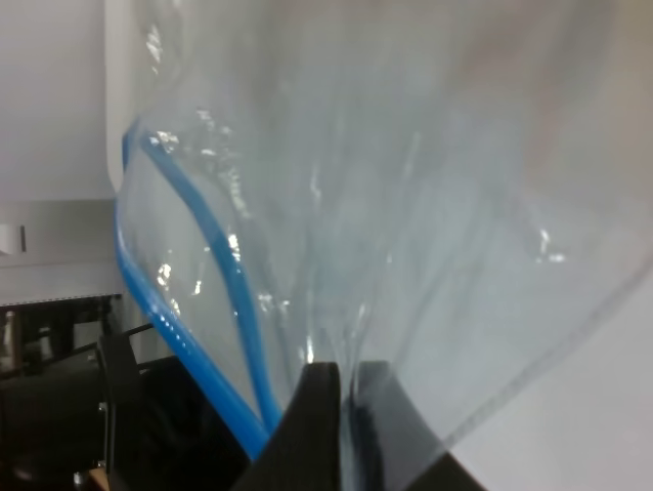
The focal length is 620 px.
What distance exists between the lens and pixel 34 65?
31.64 inches

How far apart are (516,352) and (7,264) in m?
1.557

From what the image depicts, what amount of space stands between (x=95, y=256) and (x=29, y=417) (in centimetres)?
108.1

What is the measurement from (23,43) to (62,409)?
469 millimetres

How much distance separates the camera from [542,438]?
0.339 ft

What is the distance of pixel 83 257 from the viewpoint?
1.576 meters

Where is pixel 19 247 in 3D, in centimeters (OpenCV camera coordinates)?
(-72.4, 0.5, 149.1)

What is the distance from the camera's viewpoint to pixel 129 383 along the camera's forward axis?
0.587 m

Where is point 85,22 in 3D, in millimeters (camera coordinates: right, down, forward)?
(-299, -277, 783)

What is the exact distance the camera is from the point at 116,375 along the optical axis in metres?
0.590

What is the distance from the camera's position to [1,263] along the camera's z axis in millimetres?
1509

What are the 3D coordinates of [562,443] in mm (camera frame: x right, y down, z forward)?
(36, 30, 96)

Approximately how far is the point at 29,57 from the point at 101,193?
0.235 metres

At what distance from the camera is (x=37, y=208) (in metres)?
1.416

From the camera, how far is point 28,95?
32.74 inches

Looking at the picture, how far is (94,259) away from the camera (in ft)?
5.211
